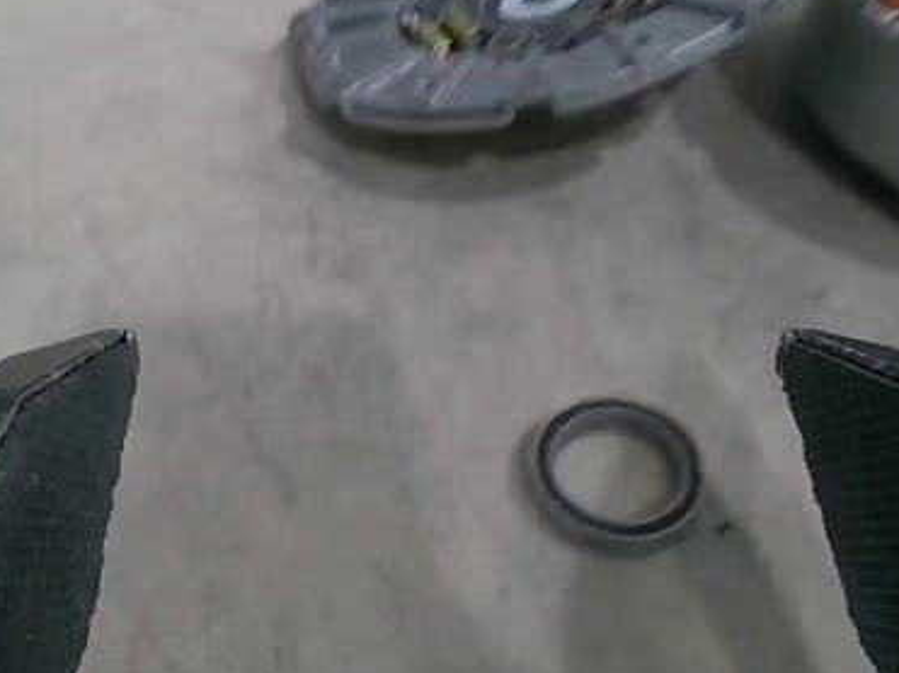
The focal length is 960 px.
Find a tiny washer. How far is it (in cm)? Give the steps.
Position in the image: (587, 417)
Opposite edges: (534, 459), (697, 486)
Apparent size = sqrt((697 - 534)**2 + (486 - 459)**2) = 165 px
Actual size ~ 1.9 cm
Depth = focal length * actual size / apparent size = 960 * 1.9 / 165 = 11.1 cm
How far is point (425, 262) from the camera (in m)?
0.14
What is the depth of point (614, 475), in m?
0.12
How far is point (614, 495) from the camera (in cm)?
11.4
